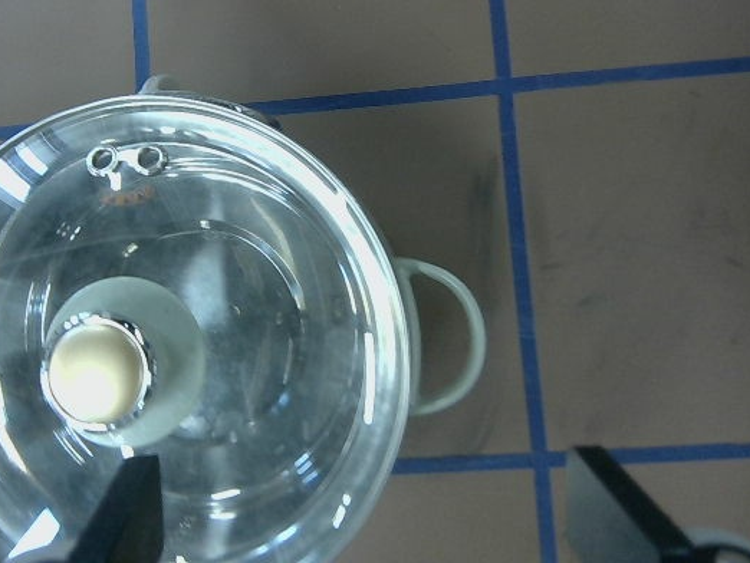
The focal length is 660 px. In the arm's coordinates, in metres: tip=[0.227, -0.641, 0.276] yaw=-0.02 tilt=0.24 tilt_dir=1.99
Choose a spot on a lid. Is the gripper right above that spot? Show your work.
Lid: at (91, 246)
Where the gripper would land: (370, 383)
Gap right in the image ≈ -0.157 m
Gap up in the image ≈ 0.071 m
Image right, in the arm's axes = (cos(yaw), sin(yaw)) = (cos(-0.02), sin(-0.02)) = (1.000, -0.020)
Image up, in the arm's axes = (-sin(yaw), cos(yaw)) = (0.020, 1.000)
Move = gap right · image right + gap up · image up = -0.157 · (1.000, -0.020) + 0.071 · (0.020, 1.000) = (-0.156, 0.074) m
Goal = tip + move = (0.227, -0.641) + (-0.156, 0.074) = (0.071, -0.567) m
Length of the move = √((-0.156)² + 0.074²) = 0.173 m
Lined up (within 0.02 m)? 0.173 ≥ 0.02, so no
